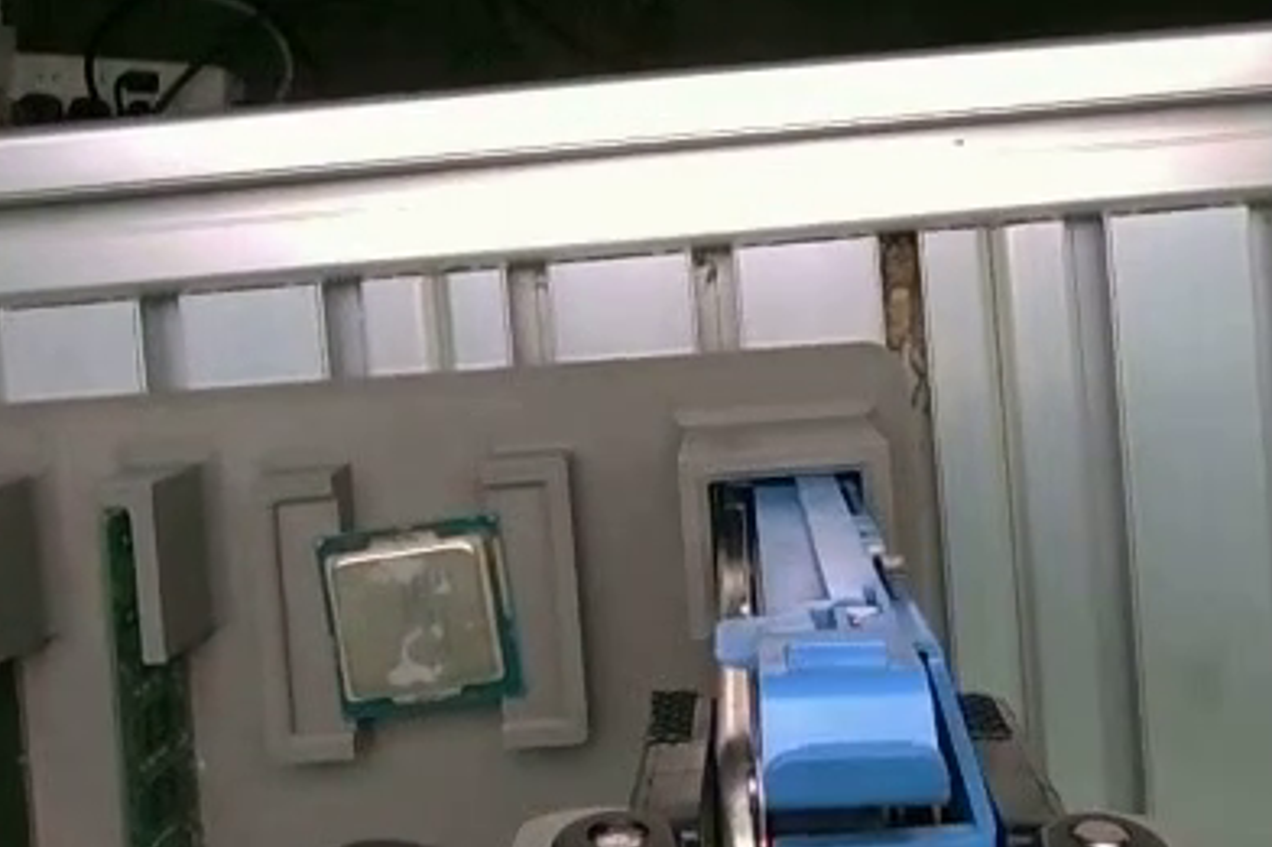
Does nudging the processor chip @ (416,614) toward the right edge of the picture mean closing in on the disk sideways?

Yes.

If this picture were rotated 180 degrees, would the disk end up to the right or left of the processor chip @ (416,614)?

Left.

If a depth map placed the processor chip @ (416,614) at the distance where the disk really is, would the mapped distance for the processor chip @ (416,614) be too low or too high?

Too low.

